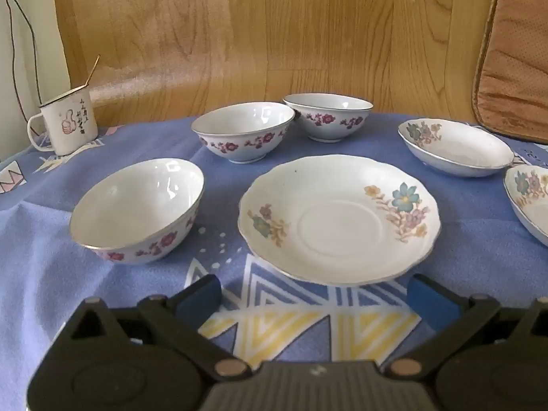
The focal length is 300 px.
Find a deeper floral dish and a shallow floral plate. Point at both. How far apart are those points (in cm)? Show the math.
Deeper floral dish: pixel (453, 147), depth ≈ 28.6 cm
Shallow floral plate: pixel (327, 219), depth ≈ 19.0 cm
Difference in the image plane ≈ 15.5 cm
Depth difference = 28.6 - 19.0 = 9.6 cm
Total distance = sqrt(difference in the image plane^2 + depth difference^2) = sqrt(15.5^2 + 9.6^2) = 18.2 cm
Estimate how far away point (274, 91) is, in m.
0.40
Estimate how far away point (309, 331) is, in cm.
13.0
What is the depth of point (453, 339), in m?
0.07
